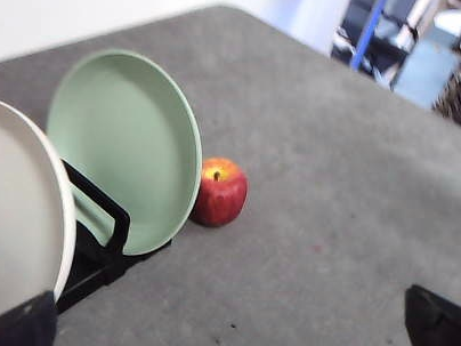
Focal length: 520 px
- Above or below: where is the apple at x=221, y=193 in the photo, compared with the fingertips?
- In the photo, the apple at x=221, y=193 is above the fingertips.
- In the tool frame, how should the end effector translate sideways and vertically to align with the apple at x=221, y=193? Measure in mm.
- Shift 11mm left and 122mm down.
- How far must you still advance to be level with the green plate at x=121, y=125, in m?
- Still 0.414m.
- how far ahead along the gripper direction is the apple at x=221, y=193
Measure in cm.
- Around 42.7cm forward.
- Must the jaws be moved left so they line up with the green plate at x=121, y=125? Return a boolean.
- True
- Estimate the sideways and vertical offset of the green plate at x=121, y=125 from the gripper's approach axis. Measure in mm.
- You'd move 114mm left and 43mm down.
